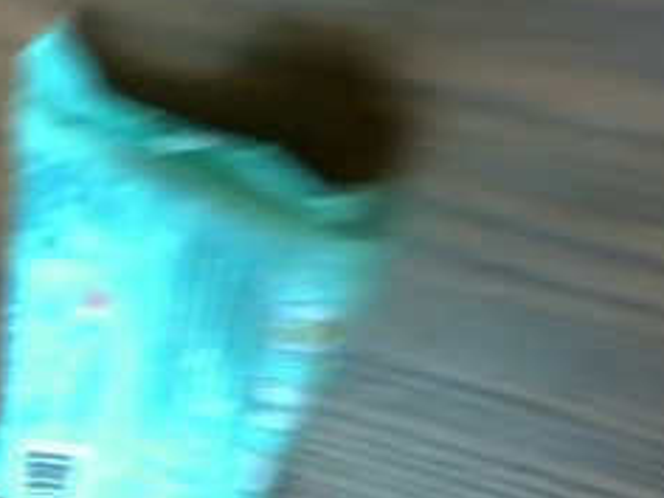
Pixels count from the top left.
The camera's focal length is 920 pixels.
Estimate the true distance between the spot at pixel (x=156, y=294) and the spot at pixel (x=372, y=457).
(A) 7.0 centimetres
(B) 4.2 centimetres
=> A
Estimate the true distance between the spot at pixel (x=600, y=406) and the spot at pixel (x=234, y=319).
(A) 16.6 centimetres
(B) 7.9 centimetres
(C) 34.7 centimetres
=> B
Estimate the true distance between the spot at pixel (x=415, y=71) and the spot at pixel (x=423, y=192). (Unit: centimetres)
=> 2.4 centimetres.
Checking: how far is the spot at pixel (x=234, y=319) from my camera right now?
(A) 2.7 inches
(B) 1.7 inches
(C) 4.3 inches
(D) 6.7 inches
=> D
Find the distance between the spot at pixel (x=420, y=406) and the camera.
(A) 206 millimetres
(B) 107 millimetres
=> A
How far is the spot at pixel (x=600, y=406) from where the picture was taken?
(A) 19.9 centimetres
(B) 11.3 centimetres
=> A
